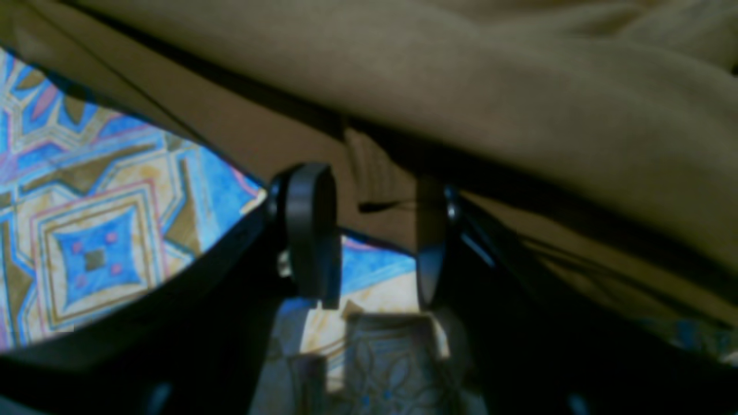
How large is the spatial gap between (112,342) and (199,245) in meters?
0.086

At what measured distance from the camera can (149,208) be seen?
13.0 cm

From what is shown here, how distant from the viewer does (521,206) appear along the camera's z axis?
0.118m

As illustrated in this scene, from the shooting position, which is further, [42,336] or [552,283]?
[42,336]

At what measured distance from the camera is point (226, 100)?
125mm

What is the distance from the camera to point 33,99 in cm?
13.6

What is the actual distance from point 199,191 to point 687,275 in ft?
0.621

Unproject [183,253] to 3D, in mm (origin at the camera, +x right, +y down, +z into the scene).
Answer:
(-75, 18, 127)

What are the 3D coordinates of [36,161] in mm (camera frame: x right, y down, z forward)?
(-141, -20, 132)

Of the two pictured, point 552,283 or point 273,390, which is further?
point 273,390

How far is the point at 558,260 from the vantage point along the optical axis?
0.116m

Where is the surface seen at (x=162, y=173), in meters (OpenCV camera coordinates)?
(-0.087, -0.015, 0.133)

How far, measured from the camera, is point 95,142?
0.439 ft

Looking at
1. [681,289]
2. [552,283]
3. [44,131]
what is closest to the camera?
[552,283]

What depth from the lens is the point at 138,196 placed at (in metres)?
0.131

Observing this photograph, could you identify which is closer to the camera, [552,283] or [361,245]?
[552,283]

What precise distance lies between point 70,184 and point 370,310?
136 millimetres

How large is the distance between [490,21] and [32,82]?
0.208 metres

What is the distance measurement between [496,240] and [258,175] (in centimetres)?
9.0

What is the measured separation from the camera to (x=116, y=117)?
0.136 metres

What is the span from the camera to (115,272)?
0.125 m

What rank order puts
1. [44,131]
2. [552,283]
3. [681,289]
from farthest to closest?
[44,131] > [681,289] > [552,283]
